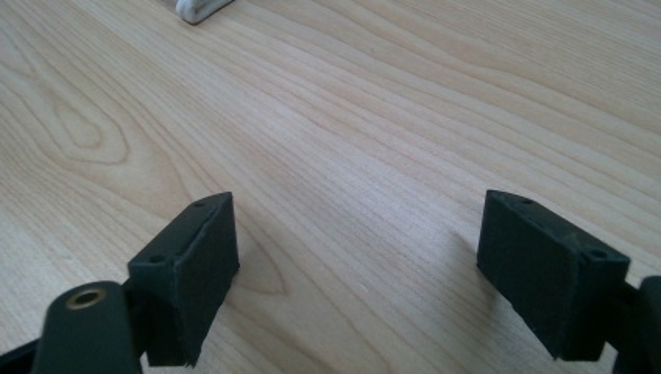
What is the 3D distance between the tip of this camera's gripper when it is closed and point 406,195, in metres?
0.02

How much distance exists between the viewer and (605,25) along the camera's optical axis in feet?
0.53

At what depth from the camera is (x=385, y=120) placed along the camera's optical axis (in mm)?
132

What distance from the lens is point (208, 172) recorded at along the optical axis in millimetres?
122

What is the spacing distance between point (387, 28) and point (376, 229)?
0.10m

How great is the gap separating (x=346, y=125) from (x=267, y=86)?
3.9 centimetres

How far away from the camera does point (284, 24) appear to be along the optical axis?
0.16m

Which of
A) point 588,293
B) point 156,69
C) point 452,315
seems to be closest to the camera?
point 588,293

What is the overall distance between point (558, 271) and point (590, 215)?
0.07m

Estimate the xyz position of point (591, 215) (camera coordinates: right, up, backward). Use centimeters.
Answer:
(8.9, -1.0, -11.4)

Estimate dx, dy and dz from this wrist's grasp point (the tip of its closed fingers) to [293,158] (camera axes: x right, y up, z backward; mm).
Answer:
(-22, 17, -12)

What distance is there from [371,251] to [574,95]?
0.11 m

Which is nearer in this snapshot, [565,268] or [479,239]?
[565,268]

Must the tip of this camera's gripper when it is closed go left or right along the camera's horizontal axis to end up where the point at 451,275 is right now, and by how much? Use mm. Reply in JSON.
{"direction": "right", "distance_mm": 29}

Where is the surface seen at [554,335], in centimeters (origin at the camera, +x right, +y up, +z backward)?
(4.4, -2.9, -6.5)

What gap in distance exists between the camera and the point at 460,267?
106mm

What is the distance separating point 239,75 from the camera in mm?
144

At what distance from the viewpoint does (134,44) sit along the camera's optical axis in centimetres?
15.5

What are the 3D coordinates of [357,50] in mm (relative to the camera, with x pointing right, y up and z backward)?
(12, 61, -152)

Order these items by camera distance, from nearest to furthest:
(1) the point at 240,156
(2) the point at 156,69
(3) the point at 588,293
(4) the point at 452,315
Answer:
(3) the point at 588,293, (4) the point at 452,315, (1) the point at 240,156, (2) the point at 156,69

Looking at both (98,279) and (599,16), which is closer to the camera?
(98,279)

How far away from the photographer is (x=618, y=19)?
16.3 cm

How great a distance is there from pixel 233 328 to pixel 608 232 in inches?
4.88

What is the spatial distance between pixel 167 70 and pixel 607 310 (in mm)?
164

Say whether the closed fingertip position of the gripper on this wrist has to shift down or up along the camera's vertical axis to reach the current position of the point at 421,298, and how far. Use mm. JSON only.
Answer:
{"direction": "down", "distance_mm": 27}

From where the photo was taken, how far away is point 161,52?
0.15m

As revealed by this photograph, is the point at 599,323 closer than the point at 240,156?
Yes
